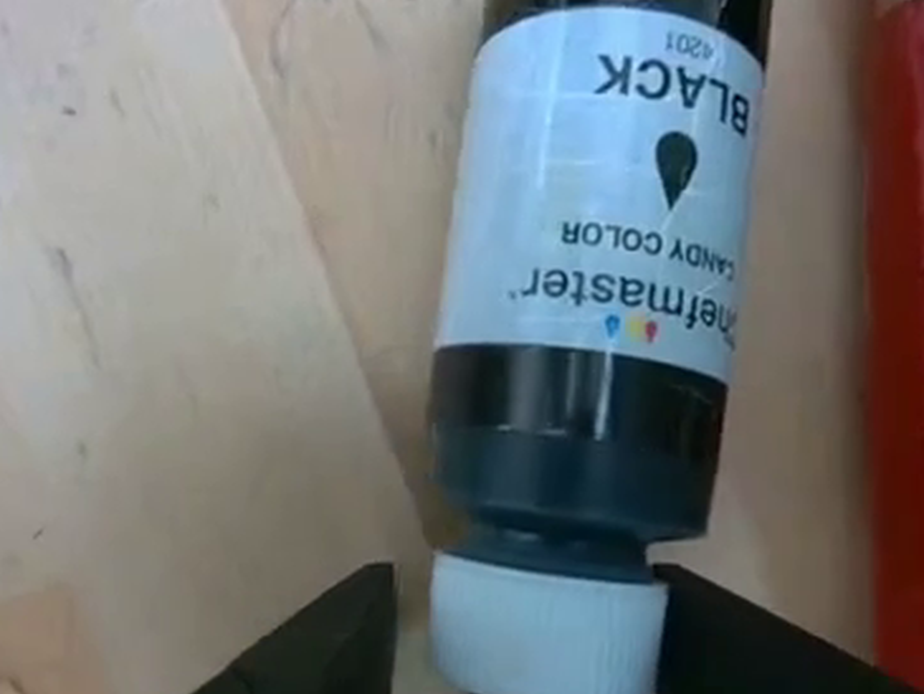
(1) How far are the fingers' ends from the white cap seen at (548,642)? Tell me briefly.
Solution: Right now, the white cap seen at (548,642) is 0.023 m from the gripper tips.
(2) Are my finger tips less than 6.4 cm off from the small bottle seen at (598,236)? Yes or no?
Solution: yes
